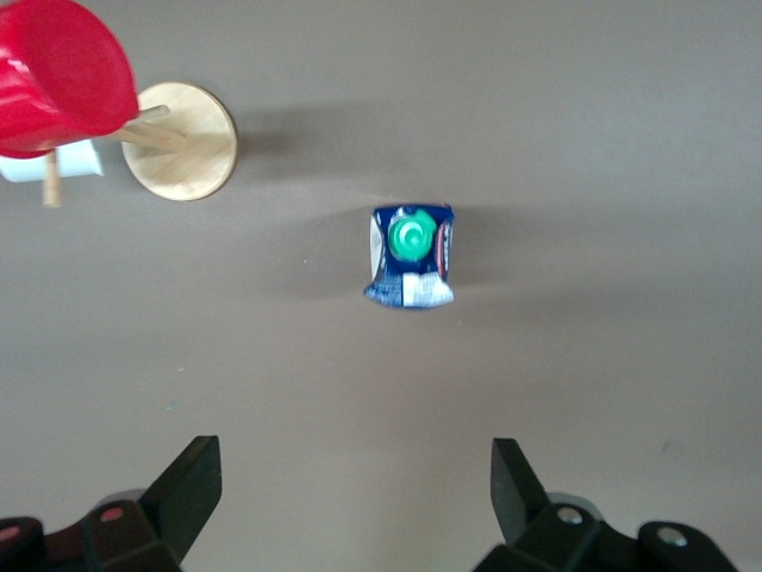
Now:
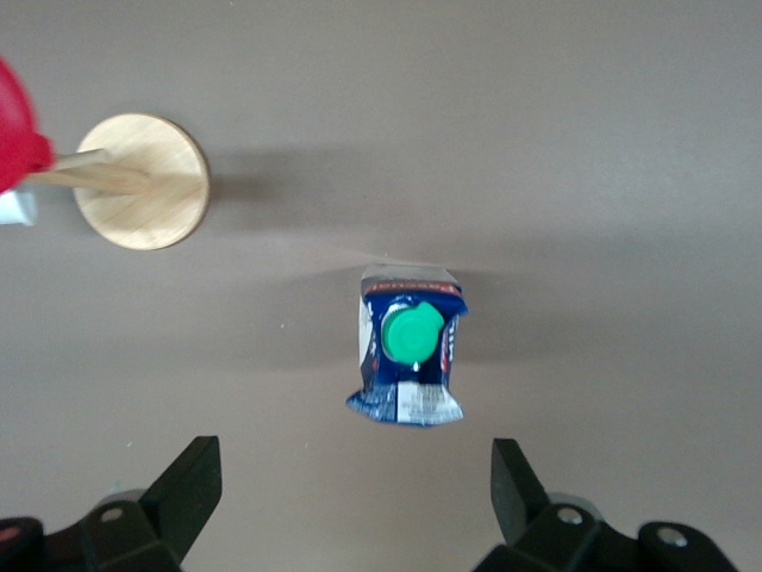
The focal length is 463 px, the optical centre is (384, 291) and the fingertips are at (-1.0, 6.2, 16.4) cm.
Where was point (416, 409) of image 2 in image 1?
[417, 296]
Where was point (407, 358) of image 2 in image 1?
[409, 256]
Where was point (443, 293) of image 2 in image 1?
[436, 206]
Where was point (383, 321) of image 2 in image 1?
[389, 228]
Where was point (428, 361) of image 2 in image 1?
[425, 258]
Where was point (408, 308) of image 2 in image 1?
[408, 216]
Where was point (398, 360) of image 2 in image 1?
[402, 258]
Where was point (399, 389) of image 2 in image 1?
[404, 280]
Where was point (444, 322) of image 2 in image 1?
[437, 226]
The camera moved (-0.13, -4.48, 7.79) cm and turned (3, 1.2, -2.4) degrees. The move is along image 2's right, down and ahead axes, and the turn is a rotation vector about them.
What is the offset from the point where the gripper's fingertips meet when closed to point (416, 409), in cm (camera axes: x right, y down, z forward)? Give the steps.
Match in image 1: (417, 296)
Lens distortion: small
With the camera's turn undone = (417, 296) rotated by (-3, -1.2, 2.4) degrees = (407, 321)
Parallax in y = 321 - 409 = -88 px
Pixels from centre = 321 - 291 = 30 px
Depth = (focal length * move down - pixels from centre * move ahead) / parallax = (463 * (-4.48) - 30 * 7.79) / (-88) = (-2074.24 - 233.7) / (-88) = -2307.94 / (-88) = 26.2 cm
Right of the camera = (x - centre x) * depth / focal length = (416 - 384) * 26.2 / 463 = 1.8 cm
Down from the camera = (y - centre y) * depth / focal length = (409 - 291) * 26.2 / 463 = 6.7 cm
From the fingertips = (right, down, depth) - fingertips = (1.8, 6.7, 26.2) - (-1.0, 6.2, 16.4) = (2.8, 0.5, 9.8) cm
Between the fingers? no
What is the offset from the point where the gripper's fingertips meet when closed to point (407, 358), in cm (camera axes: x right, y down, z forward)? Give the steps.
Match in image 1: (409, 256)
Lens distortion: small
With the camera's turn undone = (409, 256) rotated by (-3, -1.2, 2.4) degrees = (400, 281)
Parallax in y = 281 - 358 = -77 px
Pixels from centre = 281 - 291 = -10 px
Depth = (focal length * move down - pixels from centre * move ahead) / parallax = (463 * (-4.48) - (-10) * 7.79) / (-77) = (-2074.24 - (-77.9)) / (-77) = -1996.34 / (-77) = 25.9 cm
Right of the camera = (x - centre x) * depth / focal length = (407 - 384) * 25.9 / 463 = 1.3 cm
Down from the camera = (y - centre y) * depth / focal length = (358 - 291) * 25.9 / 463 = 3.7 cm
From the fingertips = (right, down, depth) - fingertips = (1.3, 3.7, 25.9) - (-1.0, 6.2, 16.4) = (2.3, -2.5, 9.5) cm
Between the fingers? no
